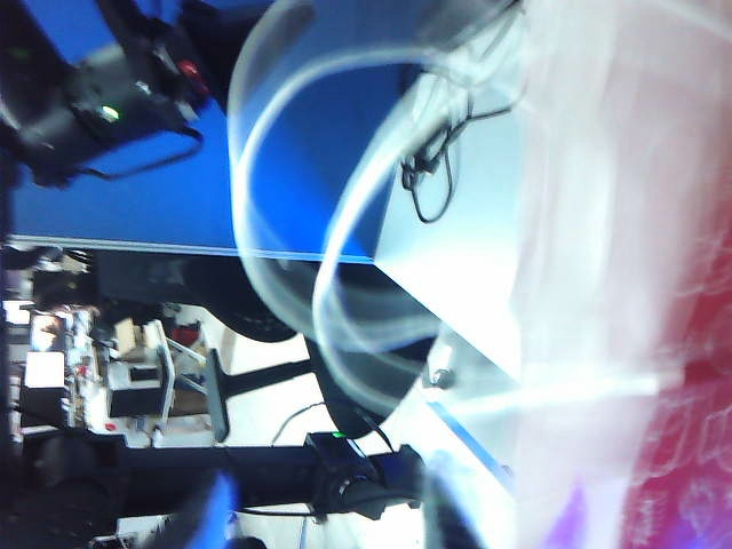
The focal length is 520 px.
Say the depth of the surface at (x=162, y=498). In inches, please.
17.9 inches
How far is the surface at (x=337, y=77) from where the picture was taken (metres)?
0.604 metres
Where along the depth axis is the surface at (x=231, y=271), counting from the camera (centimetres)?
136.7 centimetres
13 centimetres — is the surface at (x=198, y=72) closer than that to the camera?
no
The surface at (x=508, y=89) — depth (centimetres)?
52.8 centimetres
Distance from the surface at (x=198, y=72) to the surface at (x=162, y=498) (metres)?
0.355 metres
